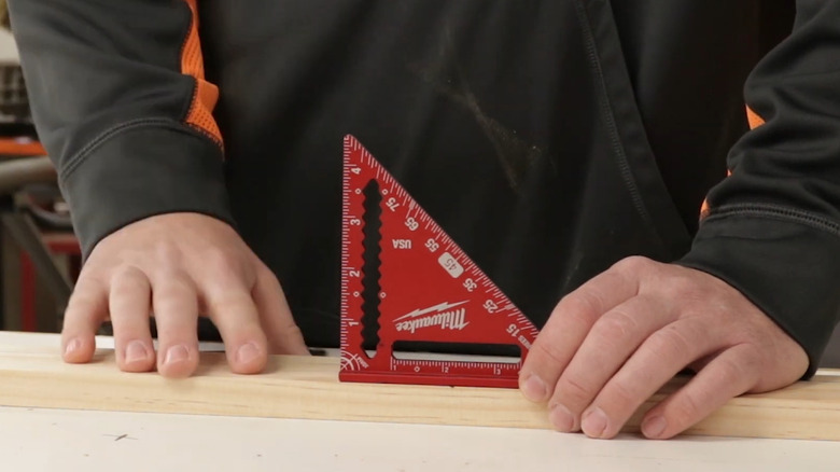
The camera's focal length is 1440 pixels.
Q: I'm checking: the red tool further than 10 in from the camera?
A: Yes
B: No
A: A
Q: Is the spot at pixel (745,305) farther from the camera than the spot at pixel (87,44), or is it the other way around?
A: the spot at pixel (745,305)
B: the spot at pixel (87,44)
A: B
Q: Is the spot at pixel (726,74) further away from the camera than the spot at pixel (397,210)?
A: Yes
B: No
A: A
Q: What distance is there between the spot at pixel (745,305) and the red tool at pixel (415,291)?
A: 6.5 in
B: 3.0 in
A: A
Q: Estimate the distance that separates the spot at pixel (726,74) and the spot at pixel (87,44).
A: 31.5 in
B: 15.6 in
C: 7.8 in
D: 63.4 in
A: B
